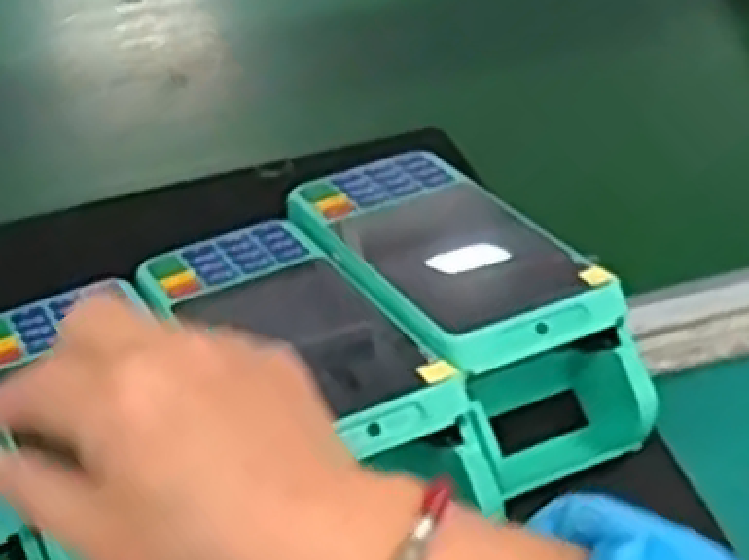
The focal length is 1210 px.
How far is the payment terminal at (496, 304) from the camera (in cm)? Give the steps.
Edge pixels: (381, 159), (613, 458)
Real span ≈ 14.9 cm
Span in pixels = √((613 − 381)² + (458 − 159)²) = 378 px
Distance = focal length × real span ÷ span in pixels = 1210 × 14.9 ÷ 378 = 47.7 cm
